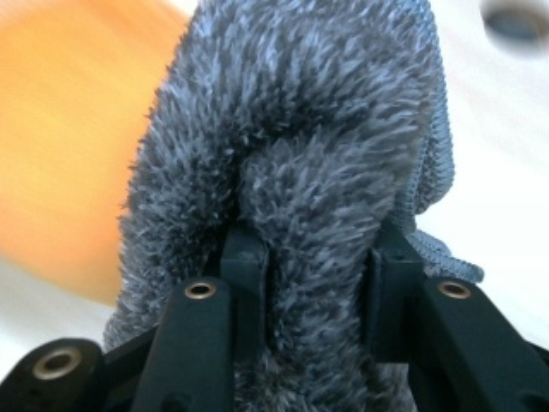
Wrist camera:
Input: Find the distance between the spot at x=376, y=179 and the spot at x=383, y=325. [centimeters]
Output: 3.0 cm
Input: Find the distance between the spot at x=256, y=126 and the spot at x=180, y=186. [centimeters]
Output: 2.0 cm
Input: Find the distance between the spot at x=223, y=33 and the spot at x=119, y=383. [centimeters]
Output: 6.5 cm
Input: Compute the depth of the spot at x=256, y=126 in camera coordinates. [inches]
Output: 2.9 in
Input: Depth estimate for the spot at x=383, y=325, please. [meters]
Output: 0.076 m
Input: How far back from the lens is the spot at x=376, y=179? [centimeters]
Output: 7.2 cm
